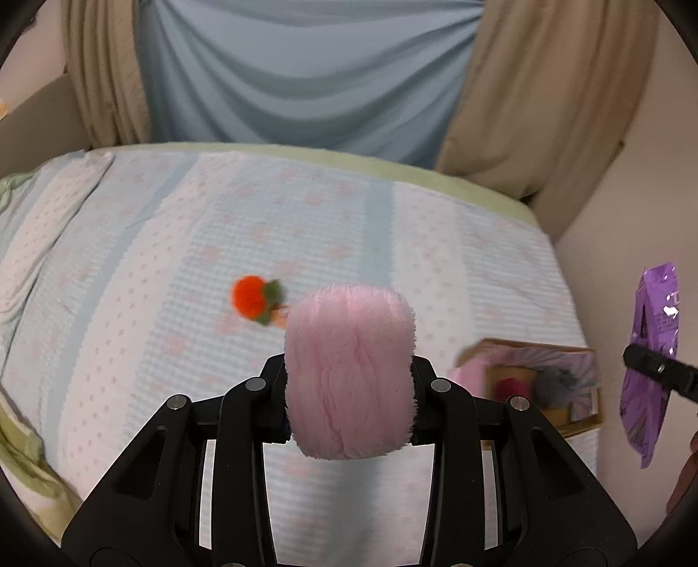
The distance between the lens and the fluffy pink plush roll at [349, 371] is 0.067 m.
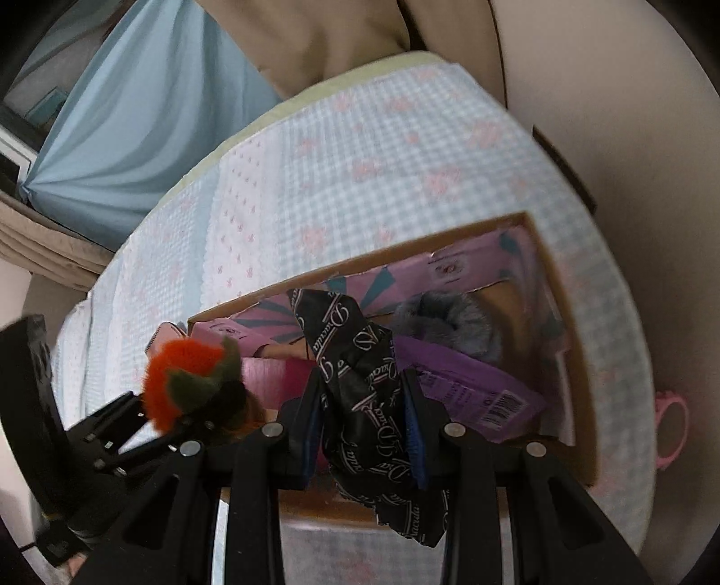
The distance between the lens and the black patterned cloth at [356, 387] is 0.102 m.
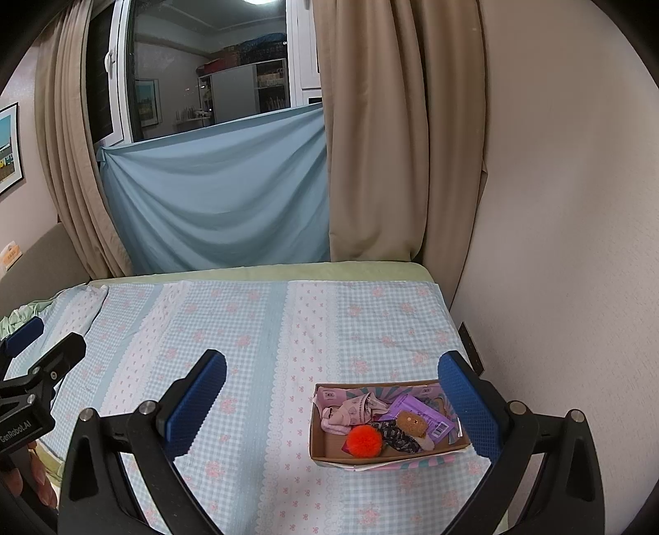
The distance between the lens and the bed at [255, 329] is 0.717 m.
